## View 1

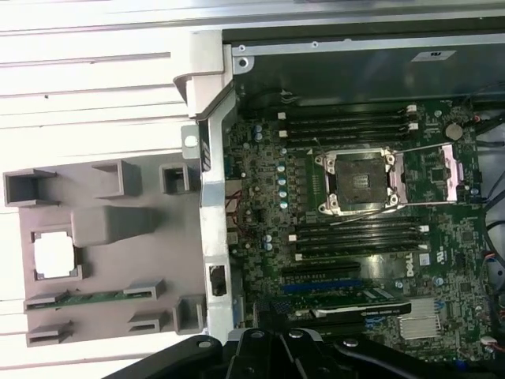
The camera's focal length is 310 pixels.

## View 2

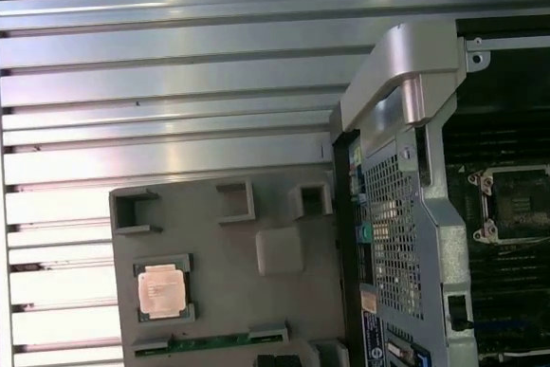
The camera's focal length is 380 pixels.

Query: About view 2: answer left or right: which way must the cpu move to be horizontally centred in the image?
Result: right
